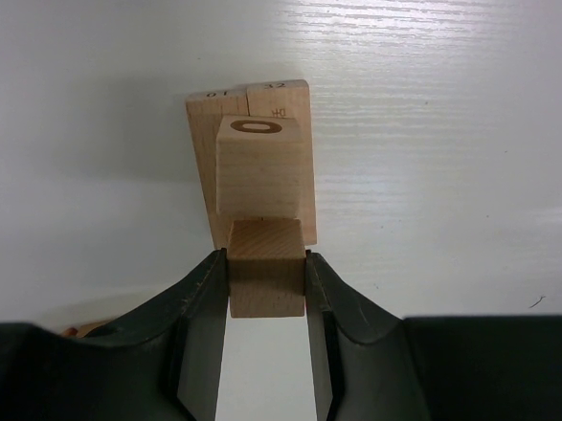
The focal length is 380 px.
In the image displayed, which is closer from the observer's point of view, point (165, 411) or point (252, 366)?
point (165, 411)

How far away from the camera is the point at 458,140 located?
0.174m

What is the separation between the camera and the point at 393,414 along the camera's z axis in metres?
0.043

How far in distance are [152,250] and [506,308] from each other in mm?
213

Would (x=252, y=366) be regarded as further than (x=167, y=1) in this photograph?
Yes

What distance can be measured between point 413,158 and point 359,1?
73 mm

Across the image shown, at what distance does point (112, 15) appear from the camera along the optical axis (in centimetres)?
14.1

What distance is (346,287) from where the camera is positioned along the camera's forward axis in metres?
0.102

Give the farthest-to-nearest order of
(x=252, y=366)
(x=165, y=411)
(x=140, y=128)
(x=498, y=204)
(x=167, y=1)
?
(x=252, y=366) > (x=498, y=204) > (x=140, y=128) > (x=167, y=1) > (x=165, y=411)

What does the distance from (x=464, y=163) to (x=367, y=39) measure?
77mm

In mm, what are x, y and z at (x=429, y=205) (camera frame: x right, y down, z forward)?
(76, -3, 190)

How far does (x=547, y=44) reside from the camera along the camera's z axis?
15.6 cm

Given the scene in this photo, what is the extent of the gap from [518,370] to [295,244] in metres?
0.107

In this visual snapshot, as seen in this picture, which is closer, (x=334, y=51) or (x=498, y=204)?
(x=334, y=51)

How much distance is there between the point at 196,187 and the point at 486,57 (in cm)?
13.9

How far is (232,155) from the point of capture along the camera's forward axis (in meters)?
0.126

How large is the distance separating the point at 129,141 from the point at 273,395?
0.623 feet

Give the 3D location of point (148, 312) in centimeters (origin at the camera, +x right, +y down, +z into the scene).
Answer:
(-3.0, 2.3, 8.5)

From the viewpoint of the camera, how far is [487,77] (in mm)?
161

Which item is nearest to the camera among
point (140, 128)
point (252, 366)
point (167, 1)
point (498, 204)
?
point (167, 1)

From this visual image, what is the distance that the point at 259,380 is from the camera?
245mm

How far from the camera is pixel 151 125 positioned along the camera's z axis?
0.531 feet

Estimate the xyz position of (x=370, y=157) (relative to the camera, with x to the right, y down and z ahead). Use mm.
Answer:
(42, -25, 176)
